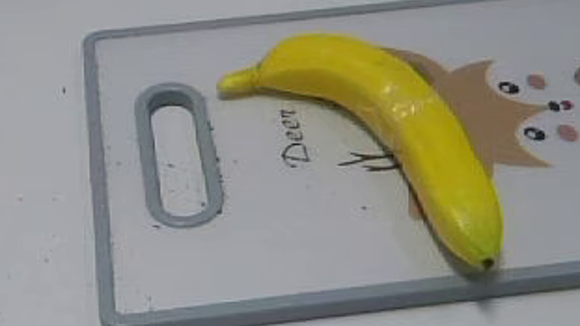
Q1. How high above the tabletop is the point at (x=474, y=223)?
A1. 1.3 in

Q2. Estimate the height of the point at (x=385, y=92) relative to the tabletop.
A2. 1.4 in

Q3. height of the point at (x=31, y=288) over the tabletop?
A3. 0.0 in

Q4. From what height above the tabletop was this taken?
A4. 13.6 in

